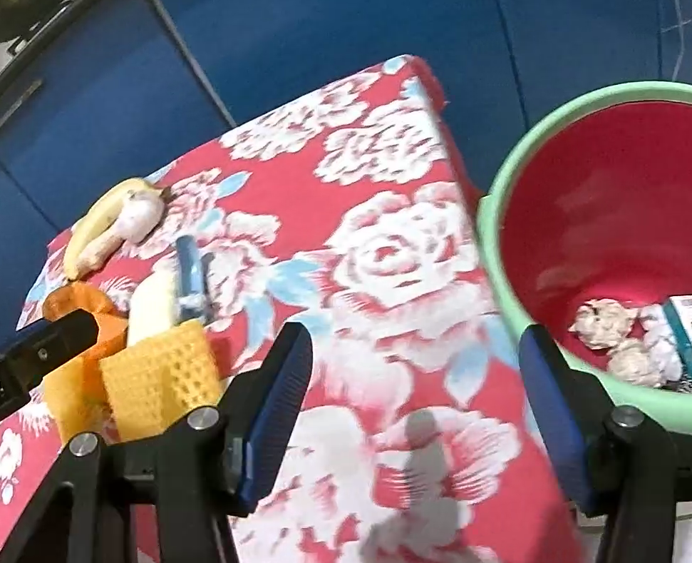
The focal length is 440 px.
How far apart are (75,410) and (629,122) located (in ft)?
1.468

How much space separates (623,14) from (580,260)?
2.014ft

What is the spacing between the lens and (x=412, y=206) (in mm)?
262

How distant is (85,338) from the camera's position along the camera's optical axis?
0.614 feet

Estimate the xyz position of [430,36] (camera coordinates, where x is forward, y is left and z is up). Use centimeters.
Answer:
(58.4, -12.0, 37.2)

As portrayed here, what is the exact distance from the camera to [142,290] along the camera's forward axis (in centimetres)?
30.2

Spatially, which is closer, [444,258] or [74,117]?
[444,258]

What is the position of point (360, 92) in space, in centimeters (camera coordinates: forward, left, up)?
(38.9, -1.1, 17.8)

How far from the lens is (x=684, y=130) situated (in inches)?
9.39

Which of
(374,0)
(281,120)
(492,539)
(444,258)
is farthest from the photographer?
(374,0)

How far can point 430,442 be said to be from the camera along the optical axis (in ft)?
0.574

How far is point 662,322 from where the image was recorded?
1.131 feet

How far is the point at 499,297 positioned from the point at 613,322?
253 mm

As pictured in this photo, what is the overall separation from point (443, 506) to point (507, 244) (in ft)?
0.537

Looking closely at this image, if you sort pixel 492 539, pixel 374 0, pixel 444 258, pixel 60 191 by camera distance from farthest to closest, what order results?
pixel 60 191, pixel 374 0, pixel 444 258, pixel 492 539

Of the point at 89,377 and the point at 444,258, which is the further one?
the point at 89,377

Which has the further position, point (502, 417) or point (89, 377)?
point (89, 377)

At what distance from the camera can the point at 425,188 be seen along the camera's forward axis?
0.875 ft

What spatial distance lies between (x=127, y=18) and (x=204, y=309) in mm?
466

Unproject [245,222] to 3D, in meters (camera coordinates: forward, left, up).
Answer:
(0.336, 0.079, 0.044)

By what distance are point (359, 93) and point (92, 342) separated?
31.9 cm

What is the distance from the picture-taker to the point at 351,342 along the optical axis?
8.85 inches

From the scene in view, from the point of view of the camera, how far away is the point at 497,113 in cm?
70.7
